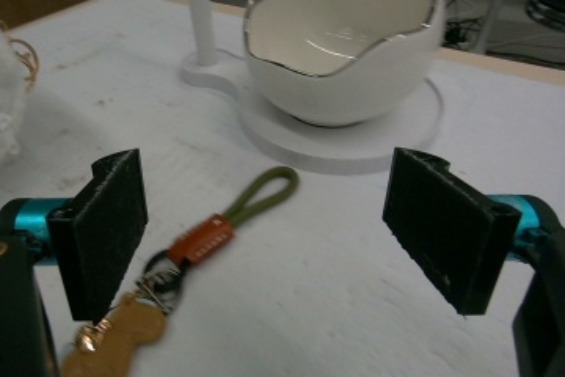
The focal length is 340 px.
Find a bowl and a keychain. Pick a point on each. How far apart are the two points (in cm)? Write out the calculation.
Bowl: pixel (341, 52), depth ≈ 27.8 cm
Keychain: pixel (107, 341), depth ≈ 16.6 cm
Offset across the image ≈ 23.8 cm
Depth offset = 27.8 - 16.6 = 11.2 cm
Distance = √(offset across the image² + depth offset²) = √(23.8² + 11.2²) = 26.3 cm
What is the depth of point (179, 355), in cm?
16.6
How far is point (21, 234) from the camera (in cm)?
7.7
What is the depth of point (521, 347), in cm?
6.9
